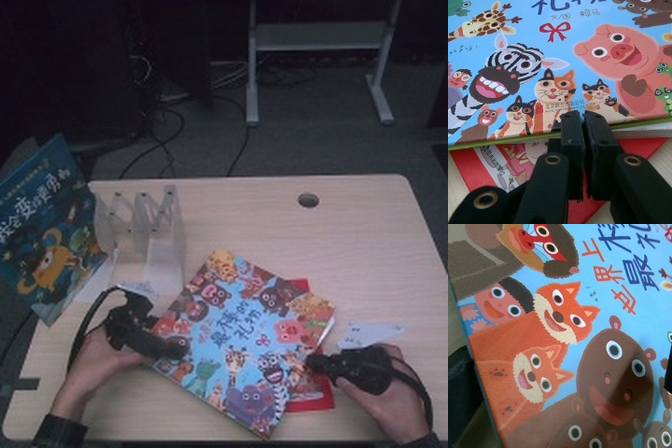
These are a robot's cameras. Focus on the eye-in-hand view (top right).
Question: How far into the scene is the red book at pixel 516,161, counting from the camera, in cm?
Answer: about 10.6 centimeters

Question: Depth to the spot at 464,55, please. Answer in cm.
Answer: about 14.3 centimeters

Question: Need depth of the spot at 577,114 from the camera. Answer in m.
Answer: about 0.091 meters

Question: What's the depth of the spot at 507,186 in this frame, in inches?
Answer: about 4.0 inches

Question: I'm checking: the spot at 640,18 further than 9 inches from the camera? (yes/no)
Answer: no

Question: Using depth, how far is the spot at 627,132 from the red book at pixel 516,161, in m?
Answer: about 0.058 meters

